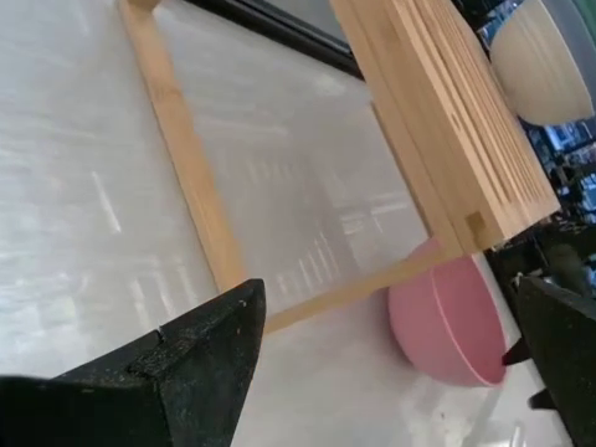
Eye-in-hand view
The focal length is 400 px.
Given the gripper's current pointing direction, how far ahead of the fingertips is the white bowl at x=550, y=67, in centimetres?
34.0 cm

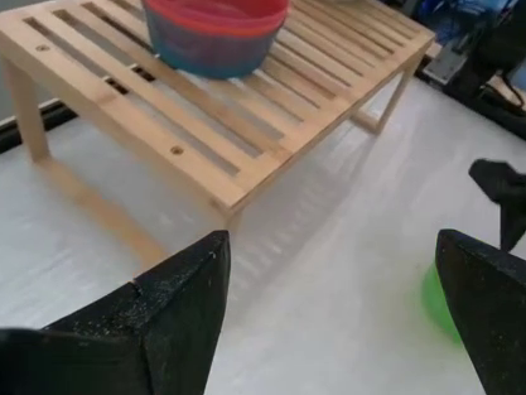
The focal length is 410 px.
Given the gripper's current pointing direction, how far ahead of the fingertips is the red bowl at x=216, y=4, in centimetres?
29.7 cm

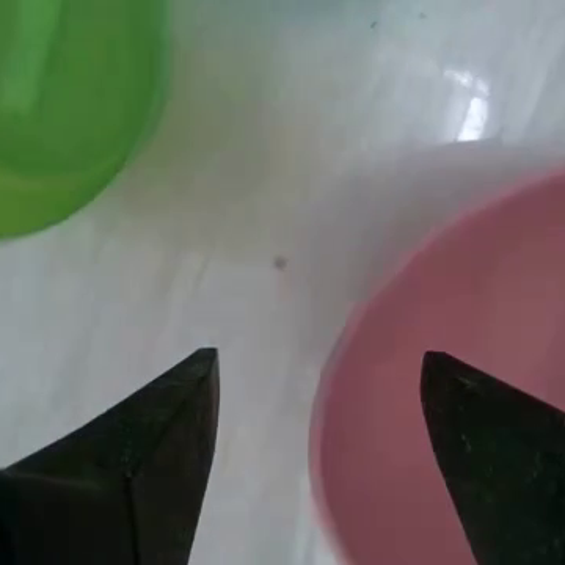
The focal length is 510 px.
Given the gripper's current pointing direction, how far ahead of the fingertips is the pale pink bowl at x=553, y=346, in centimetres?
7.4 cm

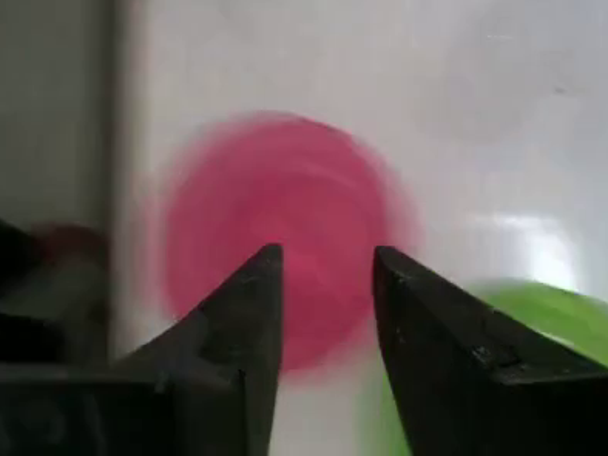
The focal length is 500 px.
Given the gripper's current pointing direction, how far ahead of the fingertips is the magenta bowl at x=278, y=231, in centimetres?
14.6 cm

